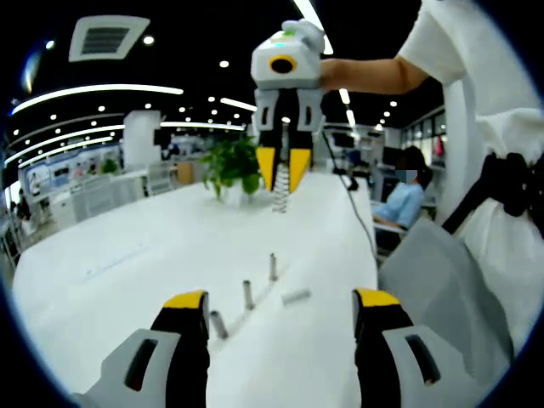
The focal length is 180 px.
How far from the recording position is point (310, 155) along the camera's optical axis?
0.185 meters

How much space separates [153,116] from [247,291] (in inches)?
239.45

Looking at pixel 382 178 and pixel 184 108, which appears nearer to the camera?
pixel 382 178

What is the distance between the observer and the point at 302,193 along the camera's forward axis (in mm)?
996

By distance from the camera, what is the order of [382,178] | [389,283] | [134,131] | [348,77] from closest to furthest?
[348,77] → [389,283] → [382,178] → [134,131]

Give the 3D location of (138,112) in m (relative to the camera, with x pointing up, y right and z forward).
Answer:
(2.882, -4.166, 3.653)

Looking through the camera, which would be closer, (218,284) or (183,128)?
(218,284)

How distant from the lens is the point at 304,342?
7.91 inches

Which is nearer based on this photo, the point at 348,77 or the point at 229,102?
the point at 348,77

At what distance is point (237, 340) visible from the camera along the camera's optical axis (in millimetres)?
203

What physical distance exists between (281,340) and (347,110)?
626.3cm

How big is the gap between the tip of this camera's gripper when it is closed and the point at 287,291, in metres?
0.213

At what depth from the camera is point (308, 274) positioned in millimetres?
356

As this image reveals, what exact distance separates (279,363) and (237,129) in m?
6.454

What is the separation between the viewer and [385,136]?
4.859 meters

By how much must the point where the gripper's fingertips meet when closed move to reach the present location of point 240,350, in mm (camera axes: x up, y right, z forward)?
(-135, -53, 71)

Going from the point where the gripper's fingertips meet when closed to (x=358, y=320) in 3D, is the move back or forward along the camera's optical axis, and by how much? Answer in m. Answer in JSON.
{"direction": "back", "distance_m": 0.038}

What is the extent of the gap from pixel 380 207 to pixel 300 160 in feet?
3.867

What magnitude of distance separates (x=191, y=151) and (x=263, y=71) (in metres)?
6.129

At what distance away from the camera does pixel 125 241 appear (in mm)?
420

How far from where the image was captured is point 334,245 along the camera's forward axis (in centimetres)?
46.6

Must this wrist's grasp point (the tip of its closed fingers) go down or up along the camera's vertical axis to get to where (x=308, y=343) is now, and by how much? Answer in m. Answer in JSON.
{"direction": "down", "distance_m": 0.131}

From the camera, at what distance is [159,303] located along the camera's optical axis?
241 millimetres

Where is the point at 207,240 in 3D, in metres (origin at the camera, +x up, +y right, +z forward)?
(-0.090, -0.199, 0.483)

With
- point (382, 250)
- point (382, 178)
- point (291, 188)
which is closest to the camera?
point (291, 188)

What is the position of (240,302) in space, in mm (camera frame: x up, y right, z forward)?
(-162, -65, 278)

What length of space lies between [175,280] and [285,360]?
0.265 m
